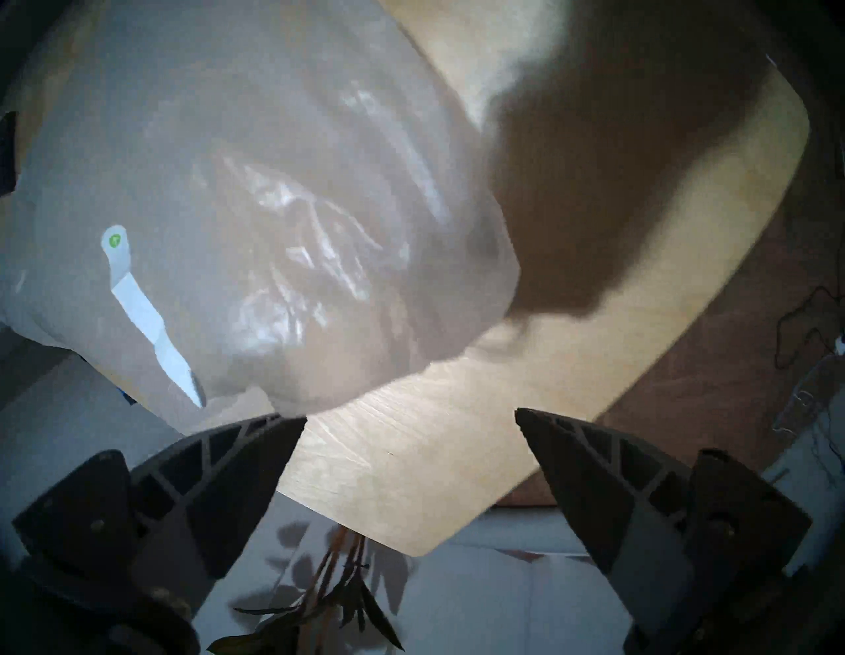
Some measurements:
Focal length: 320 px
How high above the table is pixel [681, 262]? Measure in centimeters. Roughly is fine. 0 cm
